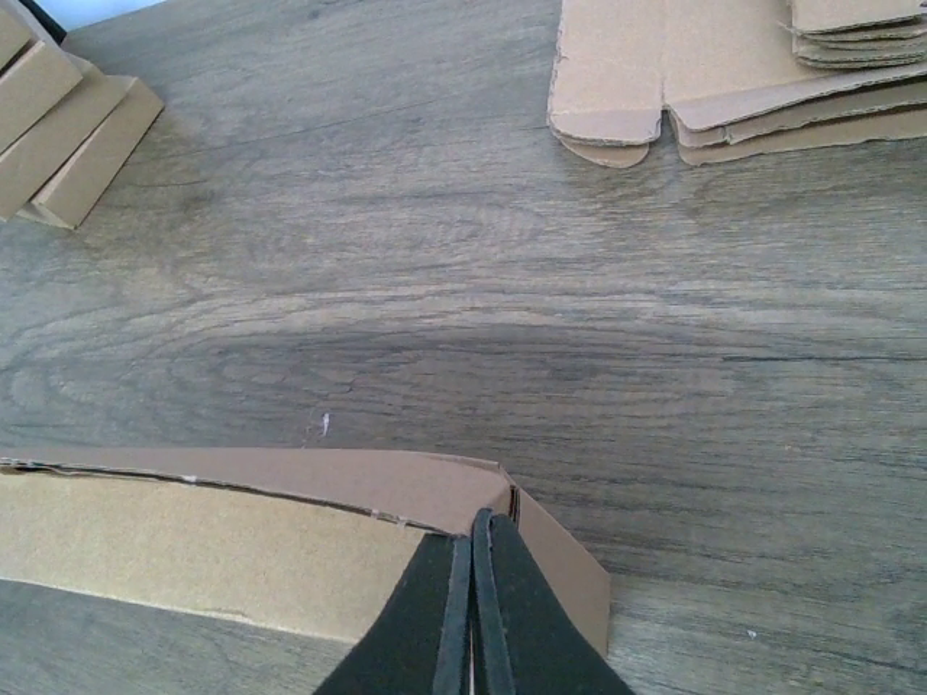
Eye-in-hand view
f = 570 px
The box seen at 719,65 is fixed in place. Closer to the camera or farther from it: which way does the cardboard seen at 284,539 have to go to reach it? -> Farther
Would moving the gripper to the right take it away from the box seen at 719,65? Answer yes or no. -> No
in the frame, does the cardboard seen at 284,539 sit left or right of the box seen at 719,65? -> Left
Gripper should back off from the box seen at 719,65. Down or up in the image? -> Down
Assuming the cardboard seen at 284,539 stays put, should the box seen at 719,65 be carried down or up in the picture to reach it? -> Down
